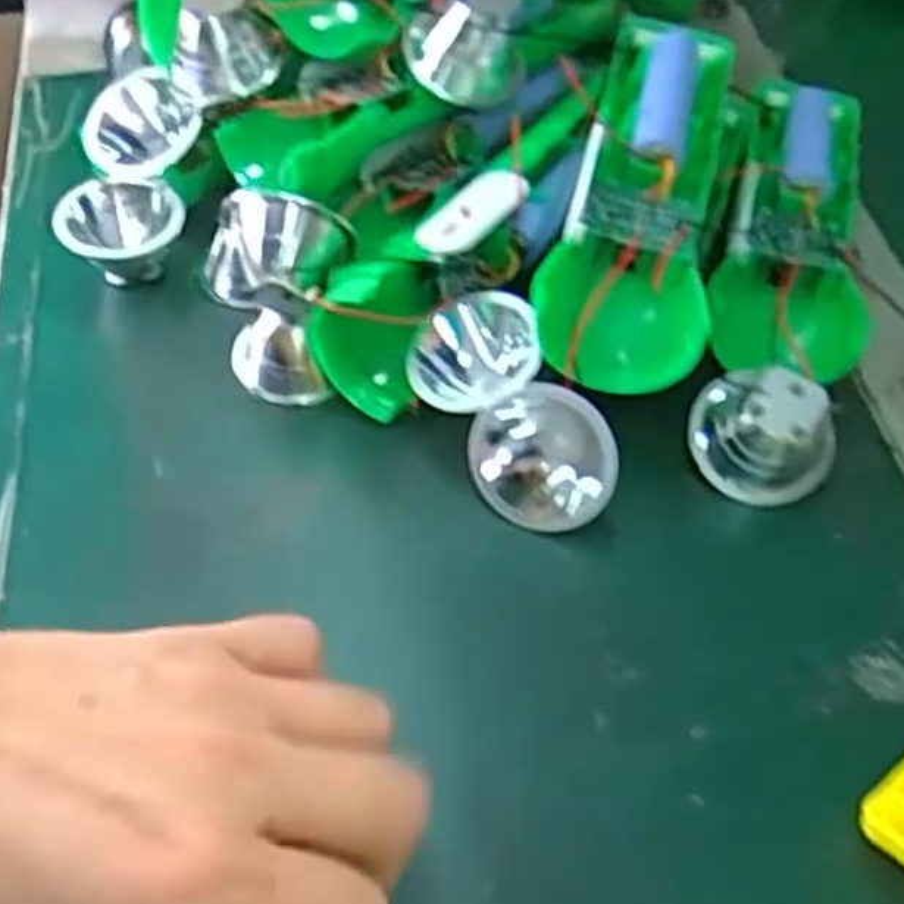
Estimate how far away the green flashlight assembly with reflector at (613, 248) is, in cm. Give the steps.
Opposite edges: (718, 34), (531, 530)
Physical span ≈ 17.3 cm
Span in the image = √((718 - 531)² + (530 - 34)²) = 530 px
Focal length ≈ 1010 px
Depth = focal length · physical span / span in the image = 1010 · 17.3 / 530 = 33.0 cm
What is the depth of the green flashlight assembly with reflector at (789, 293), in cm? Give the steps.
Opposite edges: (821, 88), (757, 508)
Physical span ≈ 15.1 cm
Span in the image = √((821 - 757)² + (508 - 88)²) = 425 px
Depth = focal length · physical span / span in the image = 1010 · 15.1 / 425 = 35.9 cm
